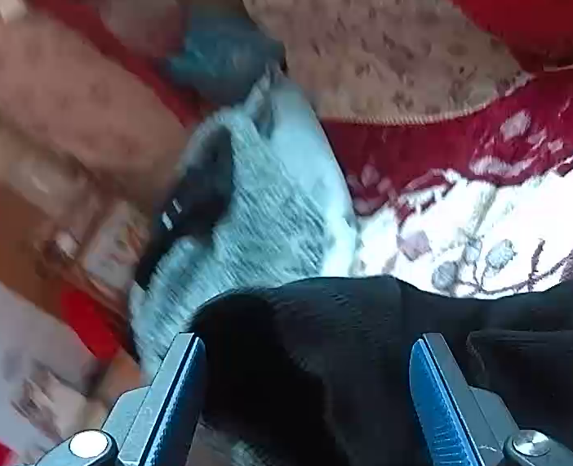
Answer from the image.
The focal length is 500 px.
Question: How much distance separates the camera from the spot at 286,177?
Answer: About 65.2 cm.

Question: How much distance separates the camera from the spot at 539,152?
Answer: About 35.1 cm.

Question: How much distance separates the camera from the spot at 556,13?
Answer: About 35.8 cm.

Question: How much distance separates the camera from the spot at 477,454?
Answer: About 7.5 cm.

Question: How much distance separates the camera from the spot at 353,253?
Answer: About 55.4 cm.

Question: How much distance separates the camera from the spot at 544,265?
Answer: About 28.4 cm.

